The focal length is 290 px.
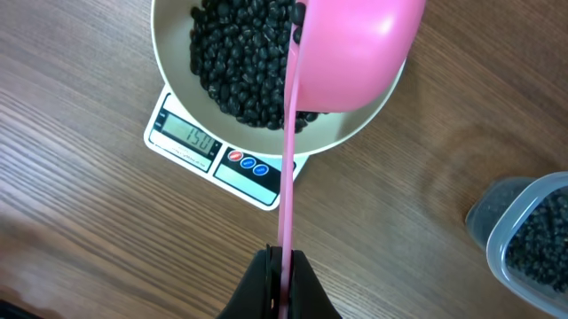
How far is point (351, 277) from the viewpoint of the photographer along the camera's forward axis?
33.4 centimetres

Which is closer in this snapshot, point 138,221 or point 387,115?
point 387,115

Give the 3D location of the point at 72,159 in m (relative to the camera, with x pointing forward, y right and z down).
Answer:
(0.304, -0.223, 0.000)

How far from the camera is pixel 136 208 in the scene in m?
0.315

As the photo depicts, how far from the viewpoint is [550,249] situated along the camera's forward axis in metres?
0.300

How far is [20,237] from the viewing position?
322 mm

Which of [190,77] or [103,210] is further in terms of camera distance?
[103,210]

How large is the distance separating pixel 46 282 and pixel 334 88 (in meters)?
0.408

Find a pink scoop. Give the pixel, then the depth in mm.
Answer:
(355, 48), 97 mm

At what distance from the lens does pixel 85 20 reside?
27.7cm

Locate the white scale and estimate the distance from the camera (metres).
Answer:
(200, 143), 0.283 metres

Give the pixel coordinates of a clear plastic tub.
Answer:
(528,234)

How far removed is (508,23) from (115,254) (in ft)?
1.580

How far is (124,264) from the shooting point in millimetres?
329

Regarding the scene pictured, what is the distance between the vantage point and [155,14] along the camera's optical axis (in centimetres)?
18.2

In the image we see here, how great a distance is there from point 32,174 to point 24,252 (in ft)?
0.313

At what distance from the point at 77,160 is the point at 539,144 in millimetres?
493

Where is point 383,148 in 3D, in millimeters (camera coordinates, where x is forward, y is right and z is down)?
(304, 109, -11)

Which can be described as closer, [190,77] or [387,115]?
[190,77]

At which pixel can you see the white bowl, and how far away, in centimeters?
(173,66), 20.0 centimeters

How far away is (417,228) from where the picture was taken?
0.322 metres
